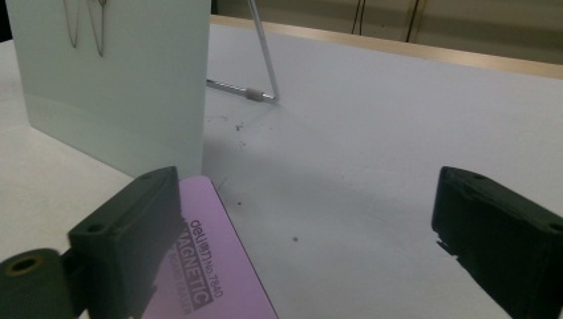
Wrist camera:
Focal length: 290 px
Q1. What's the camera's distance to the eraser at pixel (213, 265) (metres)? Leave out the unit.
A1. 0.135

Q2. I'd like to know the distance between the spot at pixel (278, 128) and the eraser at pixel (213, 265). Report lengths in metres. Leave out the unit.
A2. 0.151

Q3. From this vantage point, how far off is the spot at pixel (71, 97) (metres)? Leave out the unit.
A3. 0.229

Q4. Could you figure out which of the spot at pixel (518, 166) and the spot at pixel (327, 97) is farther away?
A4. spot at pixel (327, 97)

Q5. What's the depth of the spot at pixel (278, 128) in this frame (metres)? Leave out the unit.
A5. 0.262

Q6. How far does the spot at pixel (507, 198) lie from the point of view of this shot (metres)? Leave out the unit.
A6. 0.072

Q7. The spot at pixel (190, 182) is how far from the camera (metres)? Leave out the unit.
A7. 0.176

